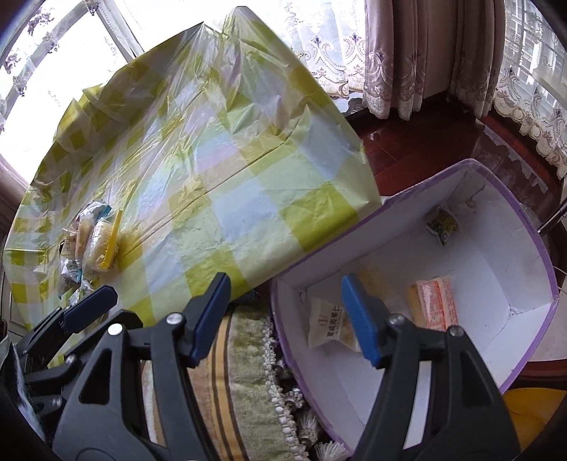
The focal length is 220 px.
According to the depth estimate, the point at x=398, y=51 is 62.0 centimeters from the camera.
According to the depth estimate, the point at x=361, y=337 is 7.8 centimeters from the camera.
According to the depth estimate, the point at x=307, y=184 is 21.0 centimeters from the camera.
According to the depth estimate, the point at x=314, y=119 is 20.5 centimeters from the camera.
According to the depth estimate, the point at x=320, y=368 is 19.8 centimeters from the camera.
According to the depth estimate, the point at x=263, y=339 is 16.7 centimeters from the camera.
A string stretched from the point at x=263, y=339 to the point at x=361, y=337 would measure 11.6 centimeters.
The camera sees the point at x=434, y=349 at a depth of 5.7 centimeters.
